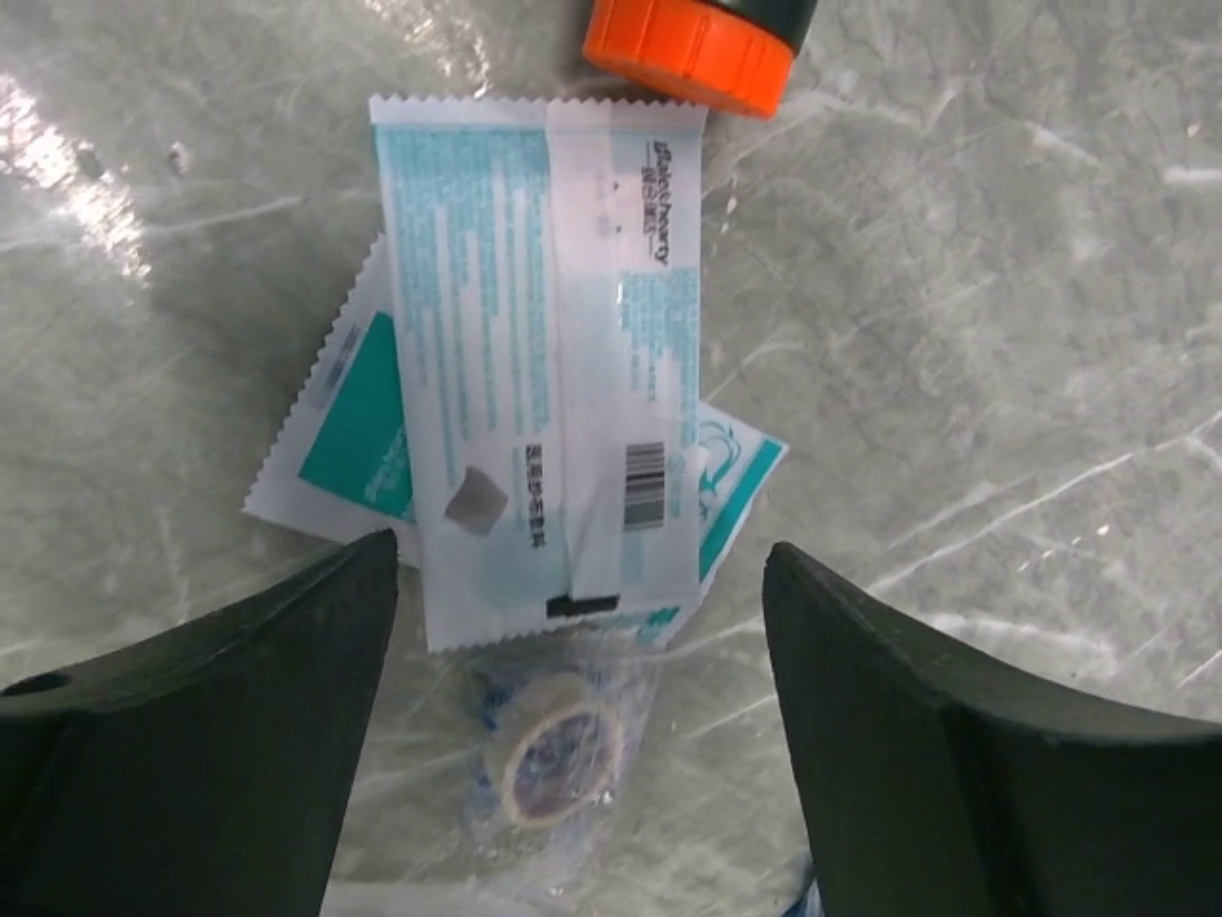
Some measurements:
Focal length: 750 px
- wondering how long the white packet at pixel (548, 297) is
Give it in millimetres.
- roughly 104 millimeters
- I'm about to grab the white packet at pixel (548, 297). How wide is it, in millimetres?
- roughly 58 millimeters
- Can you tell whether the small white roll is broader than 15 millimeters?
- yes
